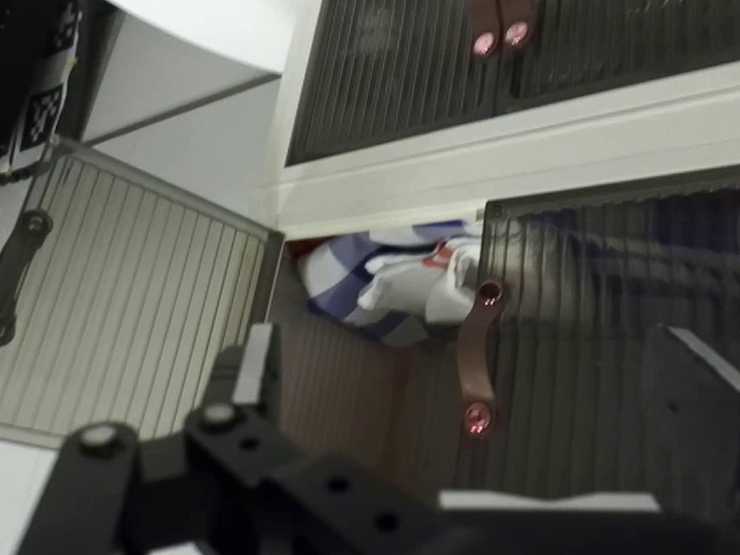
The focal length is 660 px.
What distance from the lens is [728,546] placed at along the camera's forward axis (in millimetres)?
80

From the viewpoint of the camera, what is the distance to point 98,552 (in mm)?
83

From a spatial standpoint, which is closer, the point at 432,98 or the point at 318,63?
the point at 432,98

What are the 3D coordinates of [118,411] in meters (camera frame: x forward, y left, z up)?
(0.454, 0.175, -0.094)

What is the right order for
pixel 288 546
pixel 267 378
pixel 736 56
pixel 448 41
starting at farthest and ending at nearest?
pixel 448 41
pixel 736 56
pixel 267 378
pixel 288 546

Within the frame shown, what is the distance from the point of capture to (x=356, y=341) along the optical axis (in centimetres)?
67.1

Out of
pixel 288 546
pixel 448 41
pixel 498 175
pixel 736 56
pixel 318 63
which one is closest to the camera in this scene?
pixel 288 546

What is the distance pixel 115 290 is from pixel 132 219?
0.054 metres

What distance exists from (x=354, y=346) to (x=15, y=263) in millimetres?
336

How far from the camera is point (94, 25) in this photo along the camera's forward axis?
7.319 ft

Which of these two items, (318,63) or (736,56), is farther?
(318,63)

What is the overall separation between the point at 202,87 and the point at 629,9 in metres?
1.451

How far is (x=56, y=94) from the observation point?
216.0 cm

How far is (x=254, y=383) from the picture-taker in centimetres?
12.7

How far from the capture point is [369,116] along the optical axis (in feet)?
1.662

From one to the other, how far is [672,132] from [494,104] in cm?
11.5

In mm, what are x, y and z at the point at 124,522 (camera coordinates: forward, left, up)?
(90, 34, -34)

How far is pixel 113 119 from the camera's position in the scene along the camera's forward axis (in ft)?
6.340

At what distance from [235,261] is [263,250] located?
28 mm

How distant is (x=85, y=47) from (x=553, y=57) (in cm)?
215.8

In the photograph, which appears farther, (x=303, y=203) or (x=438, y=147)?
(x=303, y=203)

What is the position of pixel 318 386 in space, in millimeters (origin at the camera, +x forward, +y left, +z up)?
(630, 50, -104)

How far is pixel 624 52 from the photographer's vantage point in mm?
399
